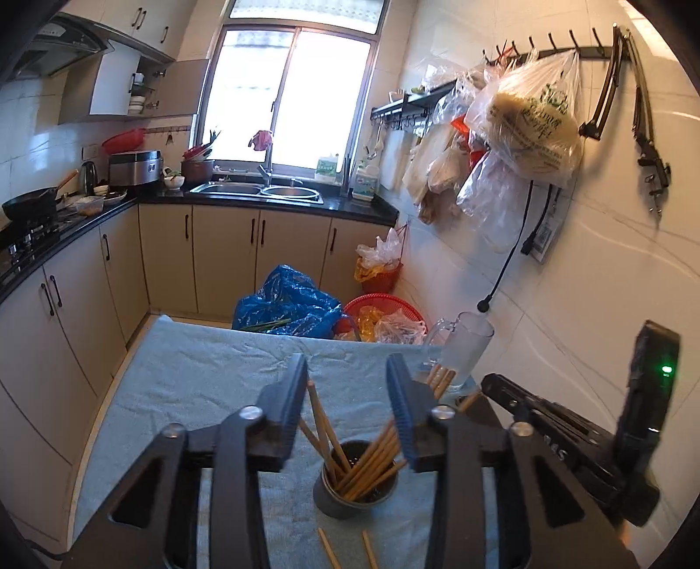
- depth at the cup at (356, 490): 24 cm.
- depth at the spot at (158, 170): 115 cm.
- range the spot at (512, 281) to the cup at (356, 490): 60 cm.
